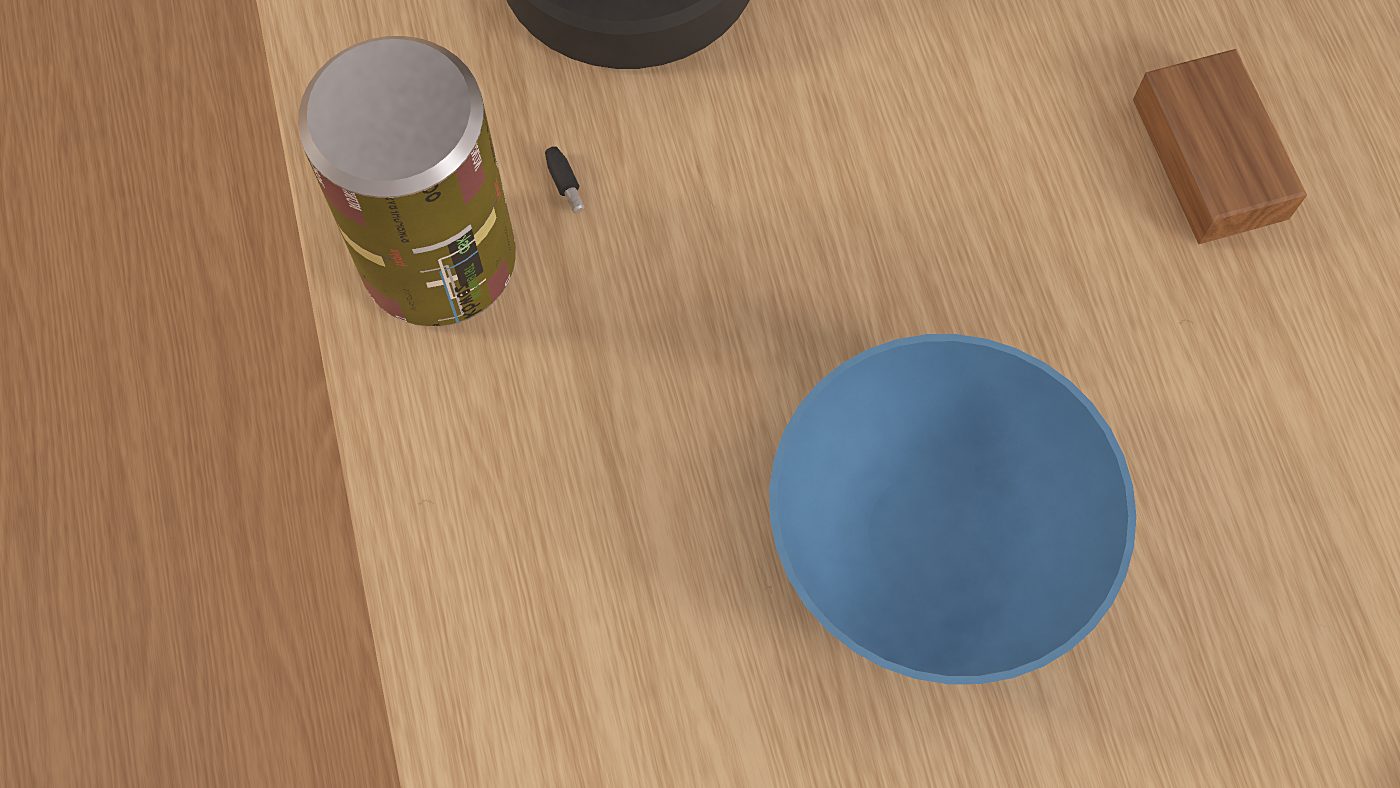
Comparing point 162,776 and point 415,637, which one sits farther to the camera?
point 162,776

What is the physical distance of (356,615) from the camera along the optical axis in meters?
1.578

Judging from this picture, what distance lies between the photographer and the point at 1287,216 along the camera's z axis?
697 mm

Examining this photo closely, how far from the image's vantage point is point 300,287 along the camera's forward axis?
67.08 inches

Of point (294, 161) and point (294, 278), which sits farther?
point (294, 278)

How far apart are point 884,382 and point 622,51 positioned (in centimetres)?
19.2

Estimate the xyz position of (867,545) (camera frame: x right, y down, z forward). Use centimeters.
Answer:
(6.6, 6.0, 64.5)

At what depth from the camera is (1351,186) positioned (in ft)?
2.323

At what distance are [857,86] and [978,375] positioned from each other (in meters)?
0.158

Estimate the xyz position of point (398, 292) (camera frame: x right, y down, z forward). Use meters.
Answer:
(-0.120, -0.040, 0.650)

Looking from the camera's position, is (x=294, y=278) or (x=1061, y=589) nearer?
(x=1061, y=589)

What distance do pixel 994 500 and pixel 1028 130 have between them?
0.173 m

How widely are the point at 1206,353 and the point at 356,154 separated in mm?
354

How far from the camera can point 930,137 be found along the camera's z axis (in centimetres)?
71.6

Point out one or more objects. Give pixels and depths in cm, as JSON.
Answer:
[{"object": "can", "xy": [411, 177], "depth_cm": 57.1}, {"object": "plug", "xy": [564, 178], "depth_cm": 69.8}]

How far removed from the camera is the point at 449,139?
0.576 meters

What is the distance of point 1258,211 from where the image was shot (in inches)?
26.81

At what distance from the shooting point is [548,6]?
701 mm
